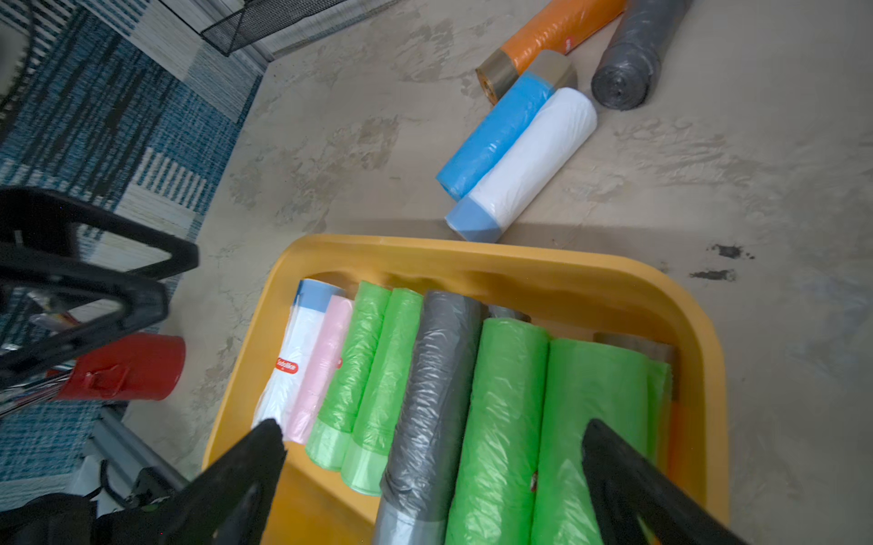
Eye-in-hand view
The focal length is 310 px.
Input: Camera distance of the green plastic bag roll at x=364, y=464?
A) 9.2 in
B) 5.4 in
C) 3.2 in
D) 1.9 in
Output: A
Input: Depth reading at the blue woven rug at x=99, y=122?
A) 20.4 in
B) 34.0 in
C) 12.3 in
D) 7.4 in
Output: A
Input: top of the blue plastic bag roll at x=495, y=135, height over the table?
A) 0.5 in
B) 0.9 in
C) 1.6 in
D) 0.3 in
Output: C
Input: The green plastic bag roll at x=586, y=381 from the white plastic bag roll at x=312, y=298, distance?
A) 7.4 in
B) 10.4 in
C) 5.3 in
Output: B
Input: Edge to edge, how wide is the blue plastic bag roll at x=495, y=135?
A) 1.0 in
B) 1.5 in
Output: B
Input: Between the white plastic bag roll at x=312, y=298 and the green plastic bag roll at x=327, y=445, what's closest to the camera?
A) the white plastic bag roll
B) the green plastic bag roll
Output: B
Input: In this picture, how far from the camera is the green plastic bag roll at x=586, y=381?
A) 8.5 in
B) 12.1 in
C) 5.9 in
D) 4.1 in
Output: C
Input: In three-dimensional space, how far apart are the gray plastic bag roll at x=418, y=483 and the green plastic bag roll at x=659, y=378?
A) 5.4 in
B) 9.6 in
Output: A
